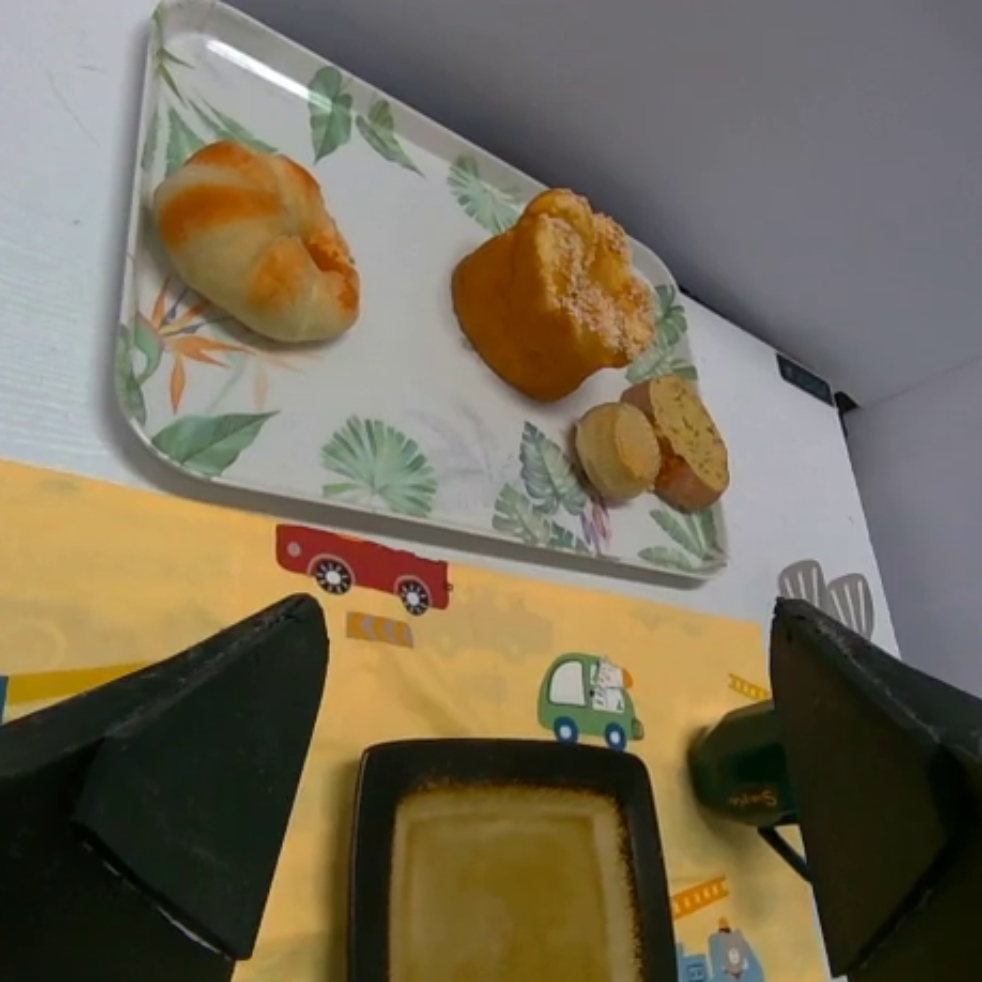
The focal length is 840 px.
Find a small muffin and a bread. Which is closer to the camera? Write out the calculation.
Small muffin: at (617, 439), depth ≈ 55.8 cm
Bread: at (244, 225), depth ≈ 39.8 cm
Depths: 39.8 < 55.8
Closer: bread
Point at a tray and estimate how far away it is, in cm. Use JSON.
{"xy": [388, 418], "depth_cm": 47.9}
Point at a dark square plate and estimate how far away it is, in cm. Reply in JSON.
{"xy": [473, 771], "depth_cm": 41.5}
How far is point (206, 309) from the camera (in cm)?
42.1
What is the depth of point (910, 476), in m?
0.94
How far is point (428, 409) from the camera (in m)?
0.50
